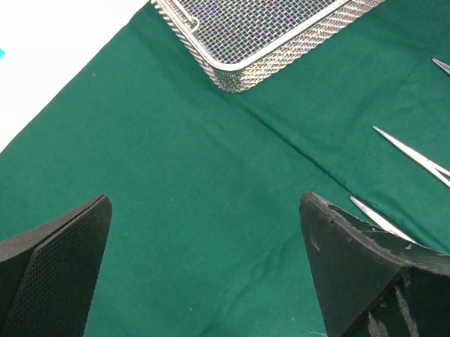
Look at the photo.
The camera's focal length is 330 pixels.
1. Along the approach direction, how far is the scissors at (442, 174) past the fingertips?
About 100 mm
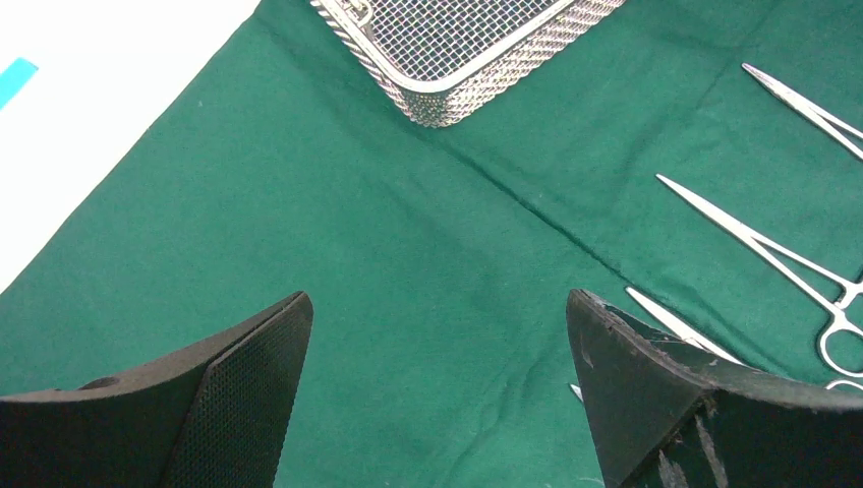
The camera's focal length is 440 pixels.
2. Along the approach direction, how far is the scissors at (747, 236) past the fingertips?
About 93 mm
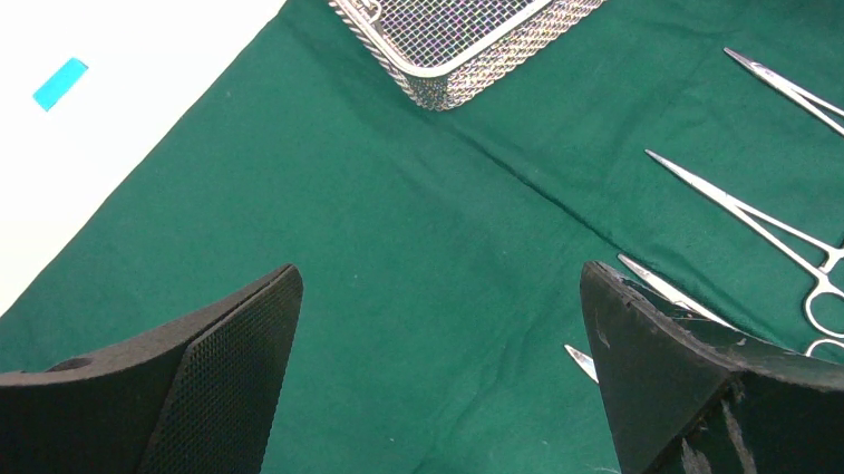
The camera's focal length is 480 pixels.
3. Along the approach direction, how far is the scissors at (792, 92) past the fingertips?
About 188 mm
